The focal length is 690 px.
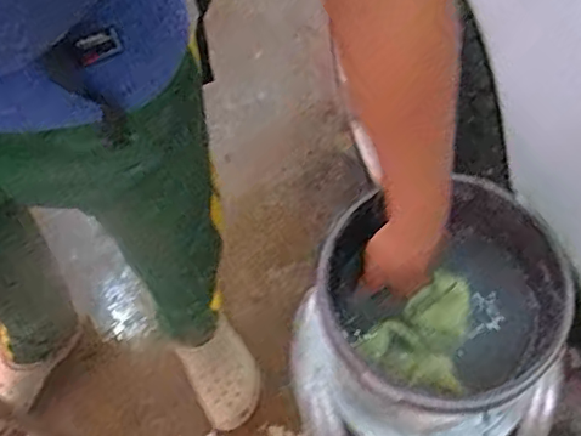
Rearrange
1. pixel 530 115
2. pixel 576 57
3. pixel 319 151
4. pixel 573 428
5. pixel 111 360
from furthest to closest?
pixel 319 151
pixel 111 360
pixel 573 428
pixel 530 115
pixel 576 57

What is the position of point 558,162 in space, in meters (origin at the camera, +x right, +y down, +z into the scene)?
(0.309, -0.064, 0.797)

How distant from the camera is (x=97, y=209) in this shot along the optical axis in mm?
714

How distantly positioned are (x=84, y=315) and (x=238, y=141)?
0.50 meters

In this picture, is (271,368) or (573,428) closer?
(573,428)

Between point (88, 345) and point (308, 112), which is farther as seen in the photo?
point (308, 112)

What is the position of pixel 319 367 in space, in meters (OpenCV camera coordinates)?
(0.034, 0.180, 0.832)

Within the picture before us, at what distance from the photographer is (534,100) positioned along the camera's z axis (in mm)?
805

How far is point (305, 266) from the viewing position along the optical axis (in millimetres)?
1348

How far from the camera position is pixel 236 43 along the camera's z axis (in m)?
1.59

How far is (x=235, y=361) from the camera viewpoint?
1251mm

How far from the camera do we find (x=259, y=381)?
1.27 metres

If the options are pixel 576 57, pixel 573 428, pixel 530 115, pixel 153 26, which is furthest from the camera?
pixel 573 428

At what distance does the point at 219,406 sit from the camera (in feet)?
3.90

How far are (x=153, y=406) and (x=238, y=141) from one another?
594 mm

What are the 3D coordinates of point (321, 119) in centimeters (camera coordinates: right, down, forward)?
(6.6, -21.0, 147.3)

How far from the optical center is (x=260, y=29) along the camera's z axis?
1.57 metres

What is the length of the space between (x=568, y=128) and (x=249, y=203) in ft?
2.58

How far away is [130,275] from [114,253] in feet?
0.18

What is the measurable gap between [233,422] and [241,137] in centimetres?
62.3

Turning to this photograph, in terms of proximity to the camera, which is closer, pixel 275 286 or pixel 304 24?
pixel 275 286

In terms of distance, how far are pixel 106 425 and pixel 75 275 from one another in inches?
11.12

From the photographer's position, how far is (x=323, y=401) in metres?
0.83
